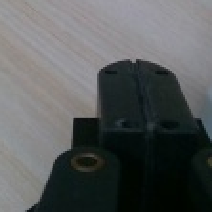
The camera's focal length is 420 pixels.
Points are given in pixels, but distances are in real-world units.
Input: Distance of the spot at pixel (111, 189) relative to the spot at pixel (180, 22)?
Output: 8.9 centimetres
Input: Distance of the spot at pixel (98, 16) relative to the spot at pixel (176, 140)?
Output: 8.0 centimetres
Input: Distance of the spot at pixel (92, 193) relative to the spot at pixel (81, 129)?
Output: 2.9 centimetres
Input: What distance separates the spot at pixel (81, 129) from the camera?
Output: 9.3 centimetres
Input: Identify the one closer to the camera: the spot at pixel (98, 16) or the spot at pixel (176, 140).
Output: the spot at pixel (176, 140)
